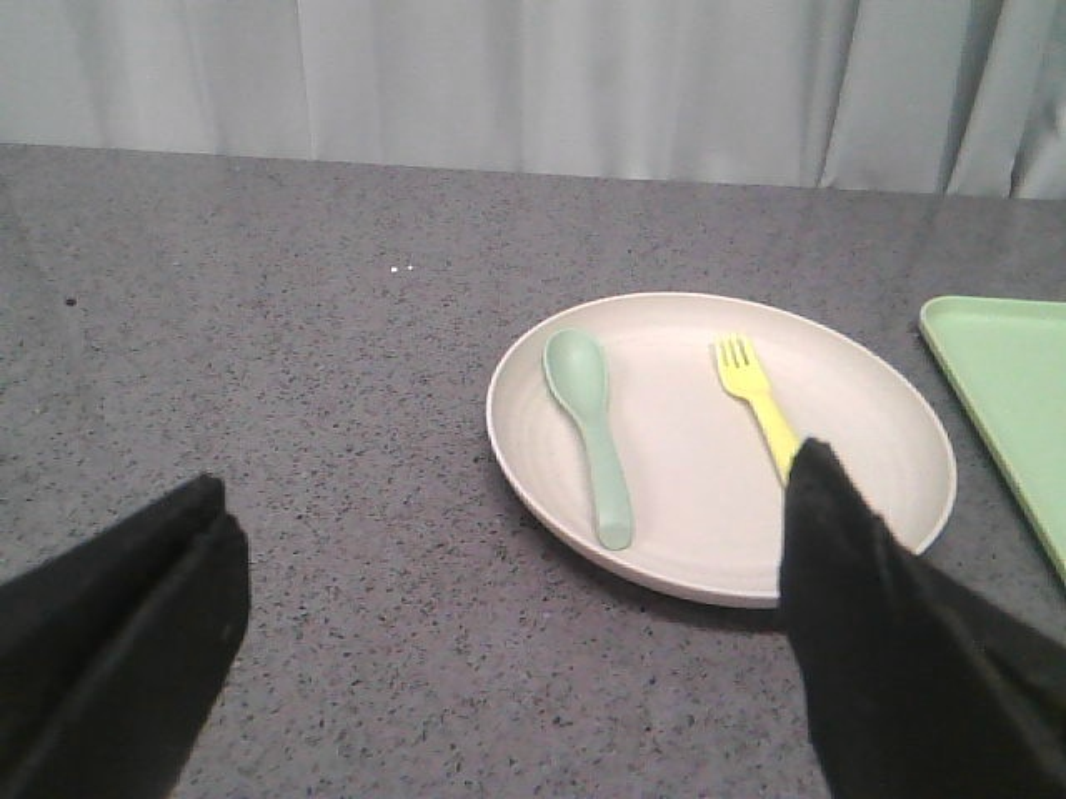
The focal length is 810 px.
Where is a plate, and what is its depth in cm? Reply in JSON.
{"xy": [705, 490], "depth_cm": 40.5}
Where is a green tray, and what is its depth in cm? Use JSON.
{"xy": [996, 348], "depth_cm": 51.3}
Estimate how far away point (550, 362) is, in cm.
45.9
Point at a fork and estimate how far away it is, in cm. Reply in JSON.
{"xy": [742, 375], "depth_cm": 46.6}
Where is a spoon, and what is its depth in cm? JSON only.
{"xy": [575, 365], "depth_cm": 45.7}
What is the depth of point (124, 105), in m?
0.697
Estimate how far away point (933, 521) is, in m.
0.354
